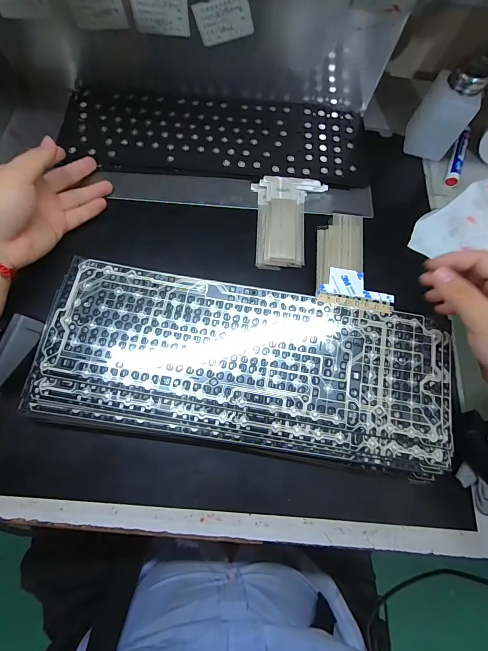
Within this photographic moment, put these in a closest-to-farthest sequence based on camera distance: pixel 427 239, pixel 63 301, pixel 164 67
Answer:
pixel 63 301 < pixel 427 239 < pixel 164 67

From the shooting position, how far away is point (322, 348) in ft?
0.979

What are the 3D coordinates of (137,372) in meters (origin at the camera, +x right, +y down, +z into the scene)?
(-0.097, 0.043, 0.288)

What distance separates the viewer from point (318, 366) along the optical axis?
29.5 cm

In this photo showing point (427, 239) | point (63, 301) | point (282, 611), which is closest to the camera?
point (63, 301)

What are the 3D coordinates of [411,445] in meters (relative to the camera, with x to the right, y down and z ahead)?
(0.146, 0.105, 0.276)

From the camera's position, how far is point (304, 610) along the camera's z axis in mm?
358

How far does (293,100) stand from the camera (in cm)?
44.2

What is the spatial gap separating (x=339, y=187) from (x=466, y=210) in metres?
0.155

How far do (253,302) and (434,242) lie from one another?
25.7 centimetres

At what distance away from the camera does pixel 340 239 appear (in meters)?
0.343

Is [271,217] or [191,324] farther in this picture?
[271,217]

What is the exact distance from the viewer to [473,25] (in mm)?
455

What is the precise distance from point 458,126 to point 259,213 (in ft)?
0.873

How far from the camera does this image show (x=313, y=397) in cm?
28.8

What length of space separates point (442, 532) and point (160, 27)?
1.993 ft

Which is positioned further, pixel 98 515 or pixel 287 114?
pixel 287 114

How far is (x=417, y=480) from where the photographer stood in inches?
11.65

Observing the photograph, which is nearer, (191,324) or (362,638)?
(191,324)

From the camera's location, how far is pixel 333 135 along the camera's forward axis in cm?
42.2

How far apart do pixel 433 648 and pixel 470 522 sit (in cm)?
33.8

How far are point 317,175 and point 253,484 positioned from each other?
0.361 meters

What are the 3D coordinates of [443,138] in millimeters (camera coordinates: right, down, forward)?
(255, -239, 405)
